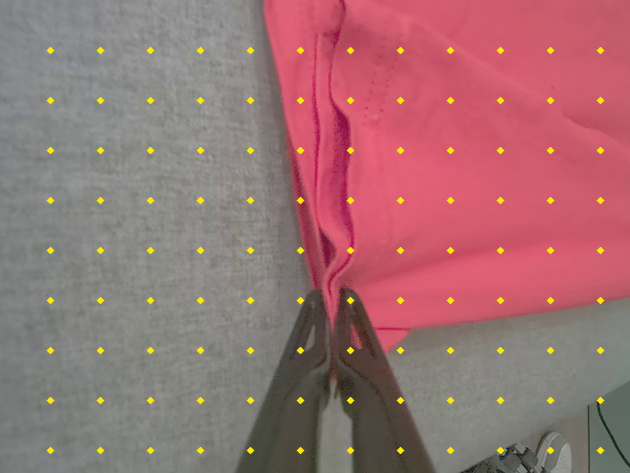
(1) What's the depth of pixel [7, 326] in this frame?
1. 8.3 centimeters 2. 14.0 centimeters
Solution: 1.
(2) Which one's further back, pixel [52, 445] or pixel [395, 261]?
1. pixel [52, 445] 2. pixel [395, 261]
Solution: 2.
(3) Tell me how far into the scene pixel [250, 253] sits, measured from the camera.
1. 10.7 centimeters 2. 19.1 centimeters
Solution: 1.
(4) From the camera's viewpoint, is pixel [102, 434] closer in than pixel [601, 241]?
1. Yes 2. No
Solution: 1.
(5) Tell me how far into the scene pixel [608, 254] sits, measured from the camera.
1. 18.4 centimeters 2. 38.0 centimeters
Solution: 1.
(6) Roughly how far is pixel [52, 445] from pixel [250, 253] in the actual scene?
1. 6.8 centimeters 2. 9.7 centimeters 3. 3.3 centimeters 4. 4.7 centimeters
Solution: 1.
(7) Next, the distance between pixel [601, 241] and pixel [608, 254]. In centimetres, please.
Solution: 0.8 centimeters
